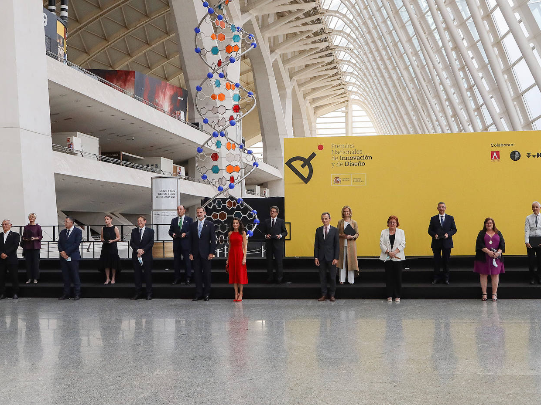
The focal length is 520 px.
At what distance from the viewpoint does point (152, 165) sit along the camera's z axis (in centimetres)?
3048

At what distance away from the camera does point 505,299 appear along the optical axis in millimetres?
9963

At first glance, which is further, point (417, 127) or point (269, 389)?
point (417, 127)

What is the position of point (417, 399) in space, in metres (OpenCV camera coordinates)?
(1.25, 1.67, 4.42)

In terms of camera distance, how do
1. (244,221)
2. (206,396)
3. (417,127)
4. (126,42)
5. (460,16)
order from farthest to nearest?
1. (126,42)
2. (417,127)
3. (460,16)
4. (244,221)
5. (206,396)

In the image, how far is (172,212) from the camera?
1595 centimetres

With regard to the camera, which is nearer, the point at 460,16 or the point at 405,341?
the point at 405,341

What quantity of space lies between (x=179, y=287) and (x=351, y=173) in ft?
15.7

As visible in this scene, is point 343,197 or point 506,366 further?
point 343,197

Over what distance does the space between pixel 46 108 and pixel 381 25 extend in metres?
22.1

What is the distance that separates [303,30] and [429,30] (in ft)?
80.0

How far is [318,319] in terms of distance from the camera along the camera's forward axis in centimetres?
815

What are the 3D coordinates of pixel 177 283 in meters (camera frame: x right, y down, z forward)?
(-2.01, 1.76, 11.21)

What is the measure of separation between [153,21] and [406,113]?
23630 millimetres

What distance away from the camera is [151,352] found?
20.1ft

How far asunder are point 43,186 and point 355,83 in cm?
6368

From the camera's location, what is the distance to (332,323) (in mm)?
7821

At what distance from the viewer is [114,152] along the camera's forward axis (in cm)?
2939

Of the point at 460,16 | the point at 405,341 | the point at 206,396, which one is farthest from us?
the point at 460,16

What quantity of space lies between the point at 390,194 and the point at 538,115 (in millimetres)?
6458

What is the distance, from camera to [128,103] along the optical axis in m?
23.2

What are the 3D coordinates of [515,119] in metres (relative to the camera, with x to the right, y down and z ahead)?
(7.36, -2.51, 15.74)

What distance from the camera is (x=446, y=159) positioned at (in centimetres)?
1208
